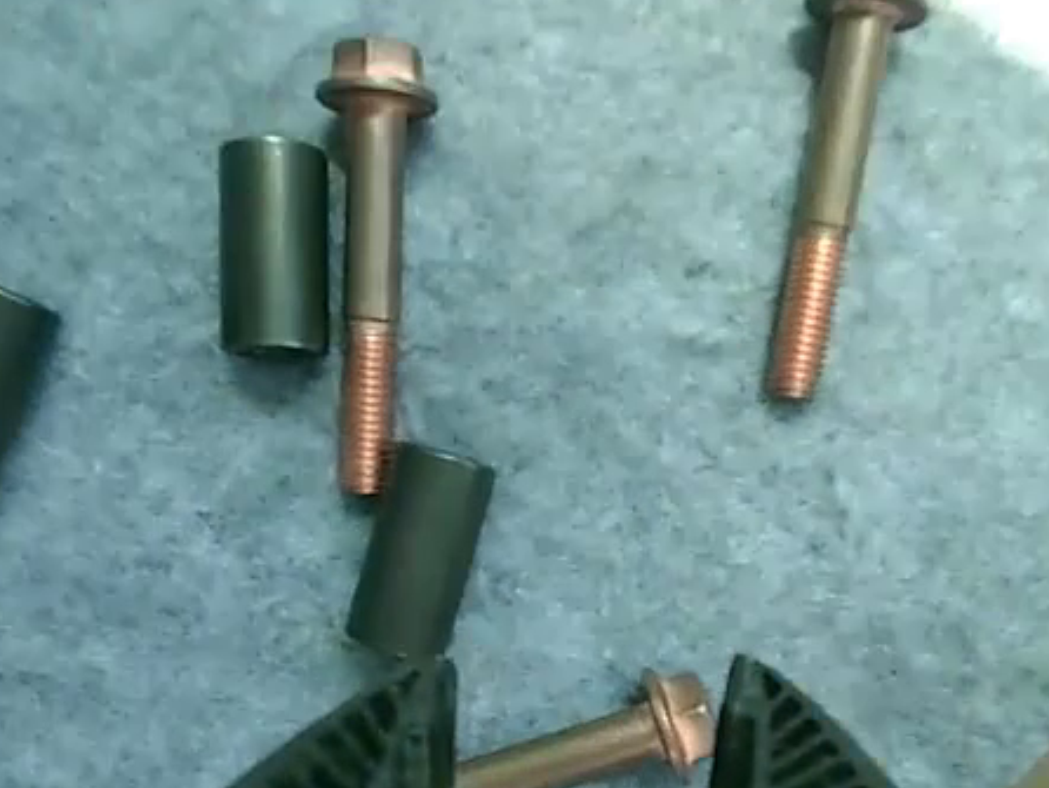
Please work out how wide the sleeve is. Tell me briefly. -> Best guess: 1.6 centimetres.
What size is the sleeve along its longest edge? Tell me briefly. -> About 3.5 centimetres.
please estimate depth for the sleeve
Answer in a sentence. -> The depth is 17.1 centimetres.
